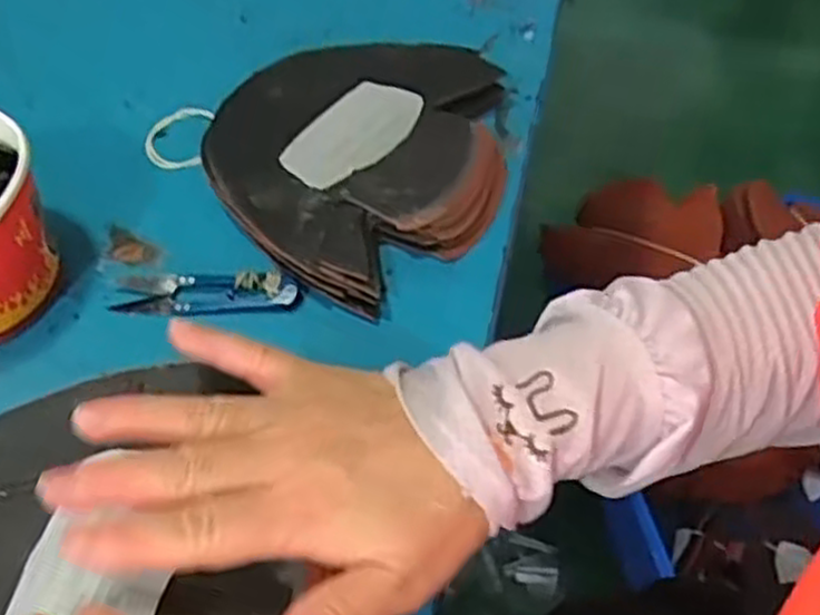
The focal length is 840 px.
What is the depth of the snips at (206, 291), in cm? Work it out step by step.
Edges: (111, 303), (302, 295)
Real span ≈ 10.7 cm
Apparent span = √((302 − 111)² + (303 − 295)²) = 191 px
Depth = focal length × real span ÷ apparent span = 840 × 10.7 ÷ 191 = 47.1 cm
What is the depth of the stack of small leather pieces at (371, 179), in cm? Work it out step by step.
Edges: (203, 168), (507, 168)
Real span ≈ 18.6 cm
Apparent span = 507 − 203 = 304 px
Depth = focal length × real span ÷ apparent span = 840 × 18.6 ÷ 304 = 51.4 cm
